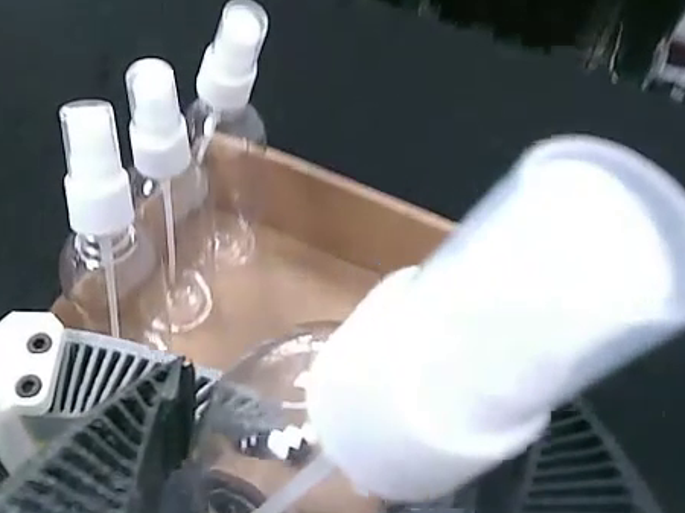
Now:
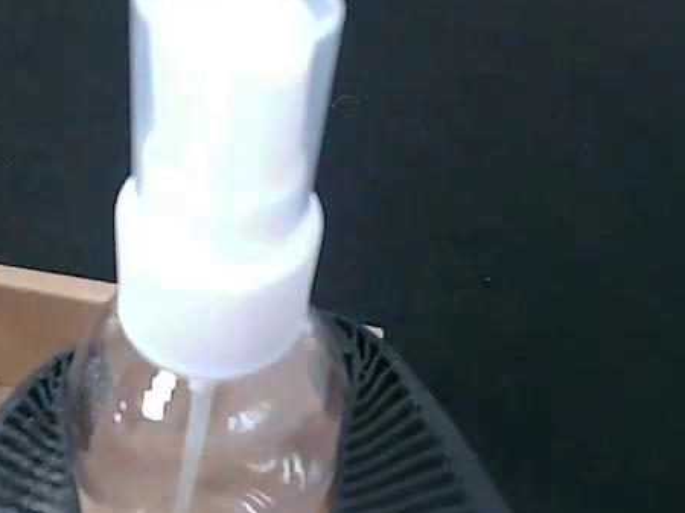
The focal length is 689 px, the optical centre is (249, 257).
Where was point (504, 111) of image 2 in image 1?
[573, 123]
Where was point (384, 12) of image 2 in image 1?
[513, 45]
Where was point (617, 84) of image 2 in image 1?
[654, 122]
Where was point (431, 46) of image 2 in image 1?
[539, 73]
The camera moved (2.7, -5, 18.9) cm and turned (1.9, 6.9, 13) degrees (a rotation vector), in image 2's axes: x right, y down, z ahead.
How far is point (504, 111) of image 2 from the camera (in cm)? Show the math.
Same point in image 1: (573, 123)
Lens distortion: small
Without the rotation = (573, 123) rotated by (-1.9, -6.9, -13) degrees = (442, 95)
Parallax in x = 442 − 504 = -62 px
Pixels from centre = 442 − 249 = 193 px
Depth = (focal length × move right − pixels from centre × move ahead) ÷ parallax = (689 × 2.7 − 193 × 18.9) ÷ (-62) = (1860.3 − 3647.7) ÷ (-62) = -1787.4 ÷ (-62) = 28.8 cm
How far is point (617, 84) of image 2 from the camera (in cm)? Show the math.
Same point in image 1: (654, 122)
Lens distortion: small
Without the rotation = (654, 122) rotated by (-1.9, -6.9, -13) degrees = (513, 80)
Parallax in x = 513 − 617 = -104 px
Pixels from centre = 513 − 249 = 264 px
Depth = (focal length × move right − pixels from centre × move ahead) ÷ parallax = (689 × 2.7 − 264 × 18.9) ÷ (-104) = (1860.3 − 4989.6) ÷ (-104) = -3129.3 ÷ (-104) = 30.1 cm
